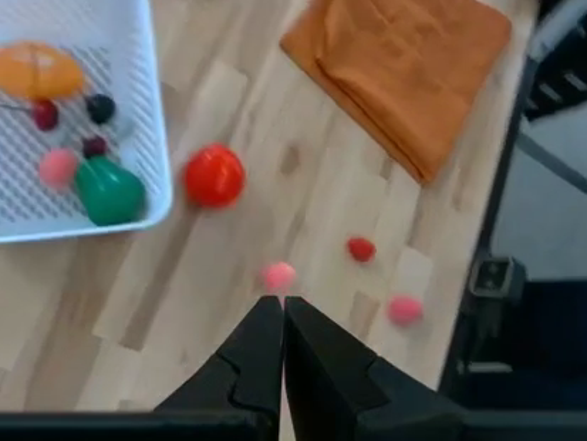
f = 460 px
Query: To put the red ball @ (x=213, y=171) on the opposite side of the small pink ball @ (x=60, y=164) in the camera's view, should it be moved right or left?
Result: left
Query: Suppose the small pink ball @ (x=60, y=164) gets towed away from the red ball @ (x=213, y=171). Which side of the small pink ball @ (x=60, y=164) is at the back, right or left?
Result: right
